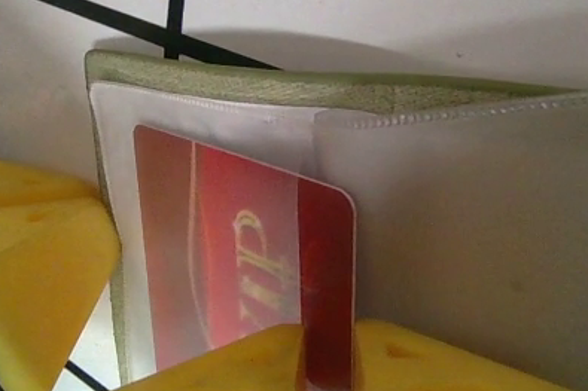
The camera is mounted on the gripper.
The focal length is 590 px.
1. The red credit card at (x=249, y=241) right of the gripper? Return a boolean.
false
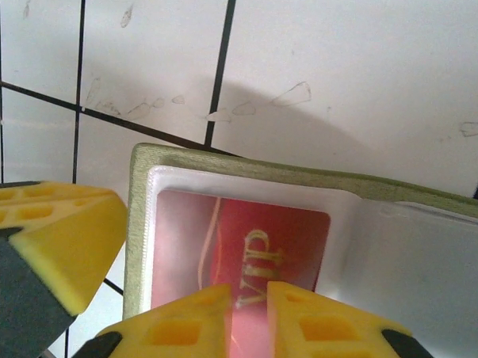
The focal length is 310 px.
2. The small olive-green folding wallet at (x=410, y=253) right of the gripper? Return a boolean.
true
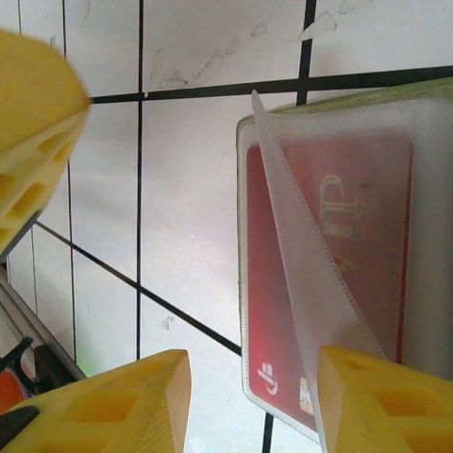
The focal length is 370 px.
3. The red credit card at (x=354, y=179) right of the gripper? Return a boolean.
true
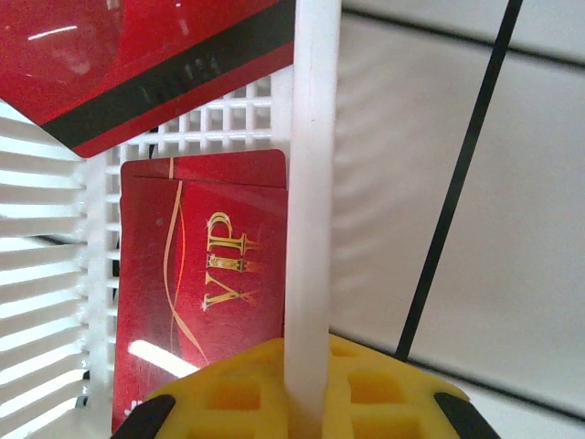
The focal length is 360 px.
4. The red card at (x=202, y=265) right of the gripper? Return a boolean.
false
